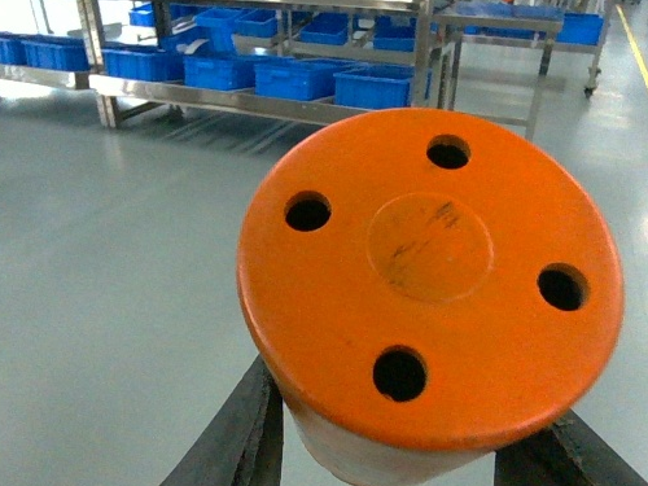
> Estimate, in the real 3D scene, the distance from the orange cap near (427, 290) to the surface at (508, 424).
My estimate is 1.8 centimetres.
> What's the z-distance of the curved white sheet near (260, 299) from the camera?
I'd need a view that shows the curved white sheet, and this one doesn't.
